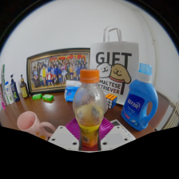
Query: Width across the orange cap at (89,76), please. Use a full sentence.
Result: For the orange cap at (89,76), the width is 0.6 in.
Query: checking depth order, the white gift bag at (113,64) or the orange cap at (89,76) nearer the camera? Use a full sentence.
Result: Between the white gift bag at (113,64) and the orange cap at (89,76), the one more in the foreground is the orange cap.
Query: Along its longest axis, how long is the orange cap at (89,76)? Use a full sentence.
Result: The actual length of the orange cap at (89,76) is close to 1.0 in.
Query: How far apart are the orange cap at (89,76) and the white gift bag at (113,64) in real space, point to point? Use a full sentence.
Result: Going straight from the orange cap at (89,76) to the white gift bag at (113,64) covers 11.9 in.
